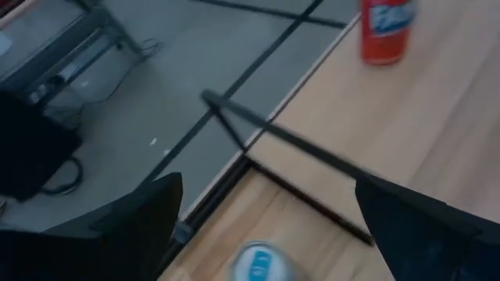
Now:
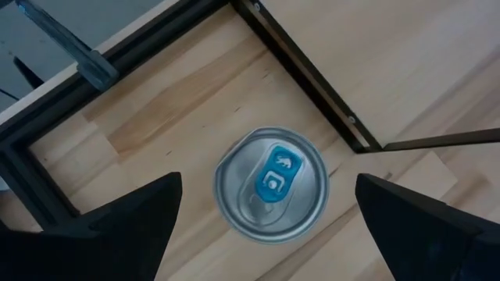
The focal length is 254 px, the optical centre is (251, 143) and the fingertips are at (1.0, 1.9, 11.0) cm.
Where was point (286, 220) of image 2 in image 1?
out of view
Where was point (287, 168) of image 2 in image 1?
[265, 262]
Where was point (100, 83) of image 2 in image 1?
[182, 239]
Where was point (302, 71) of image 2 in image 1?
[308, 196]
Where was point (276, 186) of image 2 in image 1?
[260, 273]
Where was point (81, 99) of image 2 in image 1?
[174, 252]
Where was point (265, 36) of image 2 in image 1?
[277, 179]
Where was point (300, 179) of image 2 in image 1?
[273, 267]
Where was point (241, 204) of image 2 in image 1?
out of view
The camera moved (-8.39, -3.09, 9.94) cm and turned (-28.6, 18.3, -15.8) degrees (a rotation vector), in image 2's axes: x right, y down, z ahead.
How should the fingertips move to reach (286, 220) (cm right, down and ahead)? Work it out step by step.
Same point in image 1: out of view, so can't triangulate
Depth by eye ≈ 11.3 cm
Right of the camera = (x - centre x) × depth / focal length = (286 - 251) × 11.3 / 254 = 1.6 cm
Down from the camera = (y - centre y) × depth / focal length = (220 - 143) × 11.3 / 254 = 3.4 cm
From the fingertips = (right, down, depth) - fingertips = (1.6, 3.4, 11.3) - (1.0, 1.9, 11.0) = (0.6, 1.5, 0.3) cm
If I closed now, would that point be between the fingertips? maybe
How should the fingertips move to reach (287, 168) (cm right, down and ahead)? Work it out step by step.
Same point in image 1: (265, 262)
Lens distortion: small
With the camera's turn undone = (265, 262) rotated by (28.6, -18.3, 15.8) degrees = (169, 118)
Parallax in x = 169 - 287 = -118 px
Pixels from centre = 169 - 251 = -82 px
Depth = (focal length × move right - pixels from centre × move ahead) / parallax = (254 × (-8.39) - (-82) × 9.94) / (-118) = (-2131.06 - (-815.08)) / (-118) = -1315.98 / (-118) = 11.2 cm
Right of the camera = (x - centre x) × depth / focal length = (287 - 251) × 11.2 / 254 = 1.6 cm
Down from the camera = (y - centre y) × depth / focal length = (168 - 143) × 11.2 / 254 = 1.1 cm
From the fingertips = (right, down, depth) - fingertips = (1.6, 1.1, 11.2) - (1.0, 1.9, 11.0) = (0.6, -0.8, 0.2) cm
If I closed now, would that point be between the fingertips? yes
